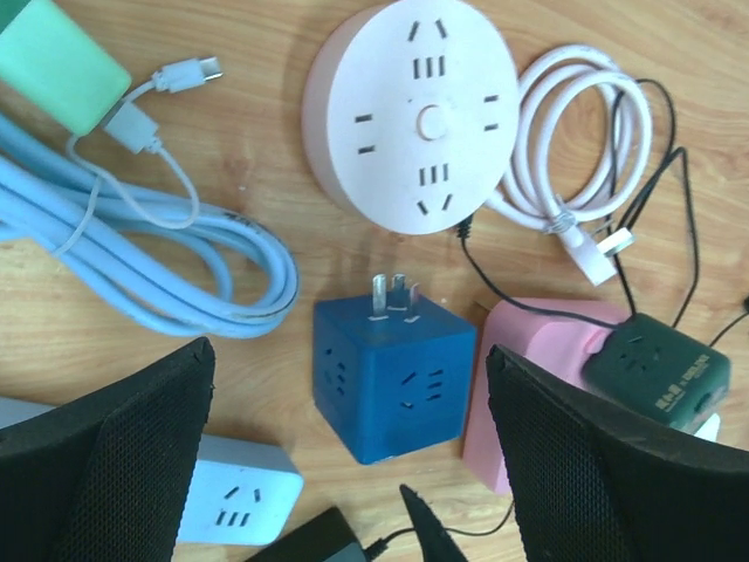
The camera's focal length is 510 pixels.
I want to know the distance between the gripper fingertips and the black adapter at [657, 371].

approximately 223 mm

how far sideways is the green charger at [19, 35] from the tool tip

left by 93 mm

What distance is the white power strip at [247, 485] from the robot's fingertips?

approximately 128 mm

Along the direction of approach, how far does the green charger at [19, 35] lie ahead of the tips?

approximately 60 mm

